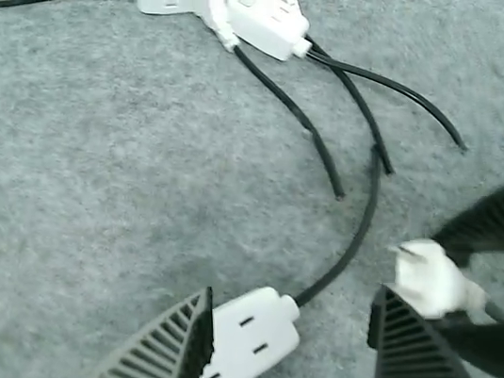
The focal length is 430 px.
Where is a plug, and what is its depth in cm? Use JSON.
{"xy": [255, 334], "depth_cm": 16.5}
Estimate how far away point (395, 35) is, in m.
0.231
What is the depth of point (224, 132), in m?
0.189
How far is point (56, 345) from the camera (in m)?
0.153
